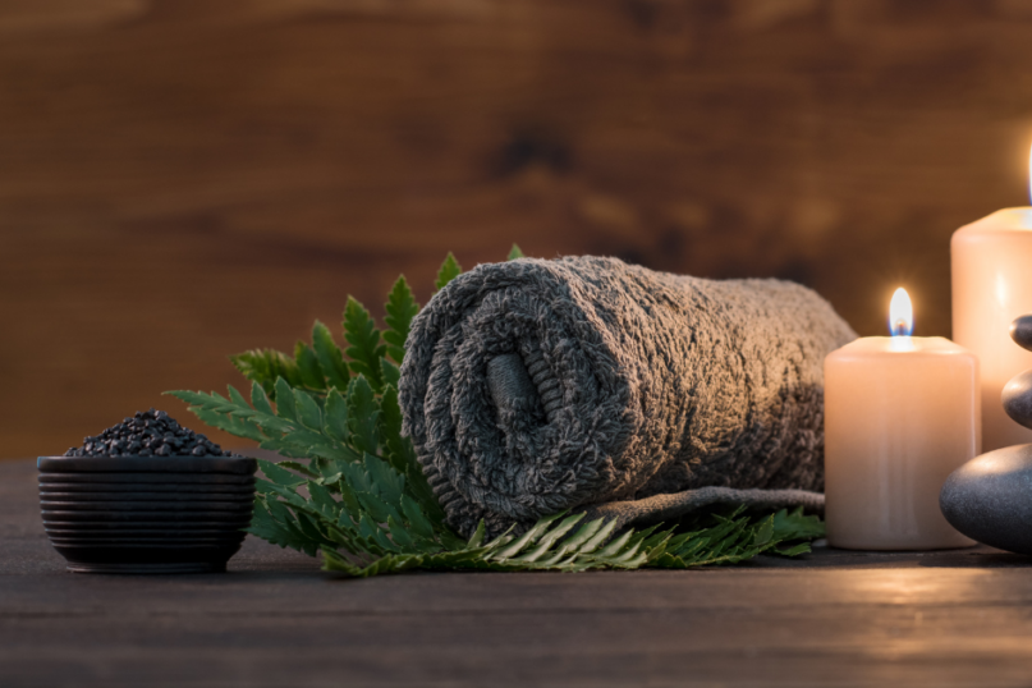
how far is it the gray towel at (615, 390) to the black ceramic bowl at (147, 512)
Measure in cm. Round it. About 18 centimetres.
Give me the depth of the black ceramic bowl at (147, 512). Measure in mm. About 628 millimetres.
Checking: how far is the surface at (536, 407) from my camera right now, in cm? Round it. About 68 centimetres.
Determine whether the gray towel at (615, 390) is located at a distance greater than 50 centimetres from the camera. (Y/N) Y.
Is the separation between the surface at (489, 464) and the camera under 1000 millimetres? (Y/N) Y.
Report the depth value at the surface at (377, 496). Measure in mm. About 697 millimetres.
